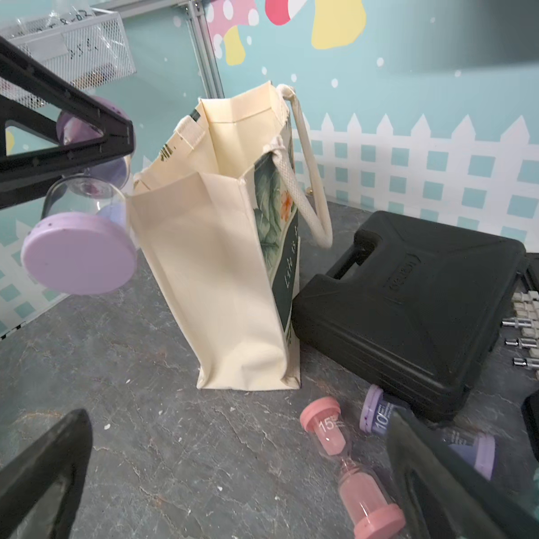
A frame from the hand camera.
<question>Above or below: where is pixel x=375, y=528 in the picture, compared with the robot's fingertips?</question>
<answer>Pixel x=375, y=528 appears below the robot's fingertips in the picture.</answer>
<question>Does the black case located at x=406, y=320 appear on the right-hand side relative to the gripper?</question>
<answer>yep</answer>
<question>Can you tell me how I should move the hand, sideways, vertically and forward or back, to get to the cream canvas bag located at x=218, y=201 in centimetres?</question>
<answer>Travel 2.0 cm to the left, 1.9 cm up and 17.9 cm forward.</answer>
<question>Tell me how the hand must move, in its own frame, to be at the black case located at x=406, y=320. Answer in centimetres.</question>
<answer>In the gripper's frame, the offset from the fingertips to the black case located at x=406, y=320 is 17.5 cm to the right, 10.8 cm down and 19.9 cm forward.</answer>
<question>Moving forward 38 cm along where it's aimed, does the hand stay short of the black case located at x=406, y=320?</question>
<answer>nope</answer>
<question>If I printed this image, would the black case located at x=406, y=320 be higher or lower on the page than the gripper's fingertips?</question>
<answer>The black case located at x=406, y=320 is higher in the image.</answer>
